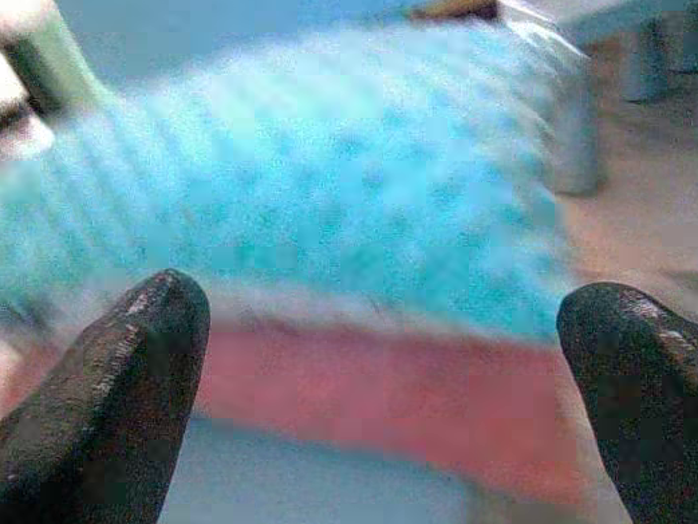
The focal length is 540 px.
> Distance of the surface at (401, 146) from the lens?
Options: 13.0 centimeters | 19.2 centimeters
19.2 centimeters
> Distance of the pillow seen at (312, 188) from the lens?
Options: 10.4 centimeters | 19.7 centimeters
19.7 centimeters
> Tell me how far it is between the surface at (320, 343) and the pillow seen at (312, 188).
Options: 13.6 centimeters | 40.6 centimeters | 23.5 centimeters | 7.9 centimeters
7.9 centimeters
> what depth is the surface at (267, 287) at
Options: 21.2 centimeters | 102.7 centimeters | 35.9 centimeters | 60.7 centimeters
21.2 centimeters
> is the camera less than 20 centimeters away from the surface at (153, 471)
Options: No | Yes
Yes
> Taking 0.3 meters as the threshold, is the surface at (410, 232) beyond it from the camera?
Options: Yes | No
No
